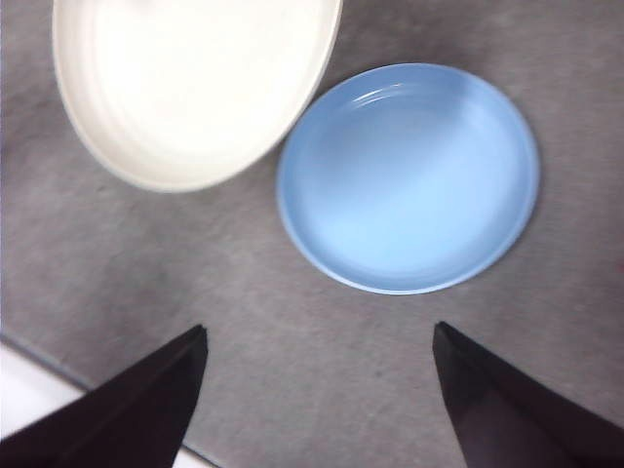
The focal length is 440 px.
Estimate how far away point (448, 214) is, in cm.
34.9
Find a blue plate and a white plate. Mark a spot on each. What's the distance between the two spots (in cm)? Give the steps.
Blue plate: at (408, 177), depth ≈ 36.7 cm
White plate: at (180, 90), depth ≈ 29.1 cm
Offset in the image plane ≈ 17.2 cm
Depth offset = 36.7 - 29.1 = 7.6 cm
Straight-line distance = √(offset in the image plane² + depth offset²) = √(17.2² + 7.6²) = 18.8 cm
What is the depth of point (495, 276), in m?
0.331
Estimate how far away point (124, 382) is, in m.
0.089
